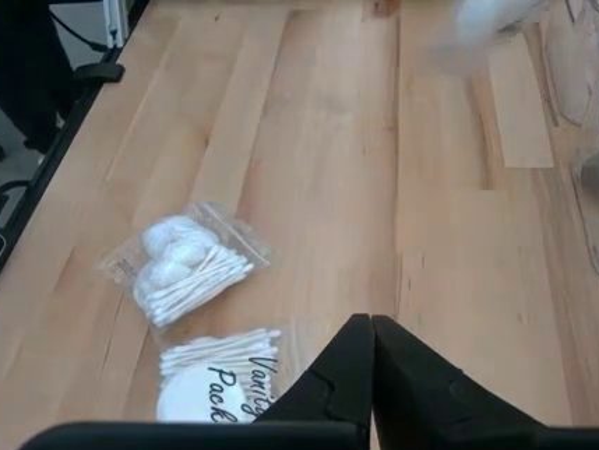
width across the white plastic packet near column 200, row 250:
102 millimetres
